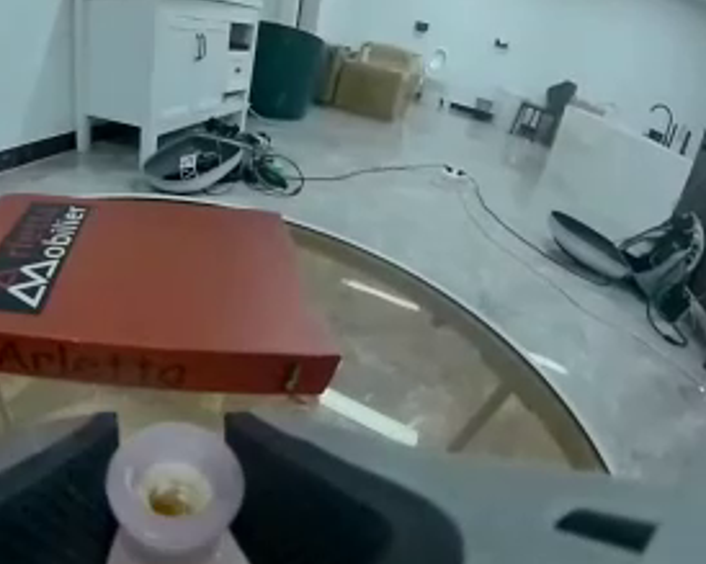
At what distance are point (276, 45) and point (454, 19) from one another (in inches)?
163.95

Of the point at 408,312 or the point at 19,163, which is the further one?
the point at 19,163

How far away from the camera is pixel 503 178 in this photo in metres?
2.819

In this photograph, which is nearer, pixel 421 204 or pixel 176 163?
pixel 176 163

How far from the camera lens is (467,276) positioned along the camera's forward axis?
146.8cm

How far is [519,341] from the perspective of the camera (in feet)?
4.071

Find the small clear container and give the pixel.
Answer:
(173, 495)

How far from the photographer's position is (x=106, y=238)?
235 millimetres

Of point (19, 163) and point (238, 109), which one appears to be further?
point (238, 109)

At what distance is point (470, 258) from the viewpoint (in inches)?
62.91

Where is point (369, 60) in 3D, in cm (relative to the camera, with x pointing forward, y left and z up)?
(364.5, -29.7, 213.5)

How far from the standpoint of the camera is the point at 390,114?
3658 millimetres

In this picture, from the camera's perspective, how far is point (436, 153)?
9.783 ft

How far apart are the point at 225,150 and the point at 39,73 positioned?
905 mm

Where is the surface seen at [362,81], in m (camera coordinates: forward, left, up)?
(3.556, -0.191, 1.870)

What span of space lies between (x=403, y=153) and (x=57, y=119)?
217.8 cm

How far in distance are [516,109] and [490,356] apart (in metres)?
5.913

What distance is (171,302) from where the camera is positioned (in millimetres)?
213
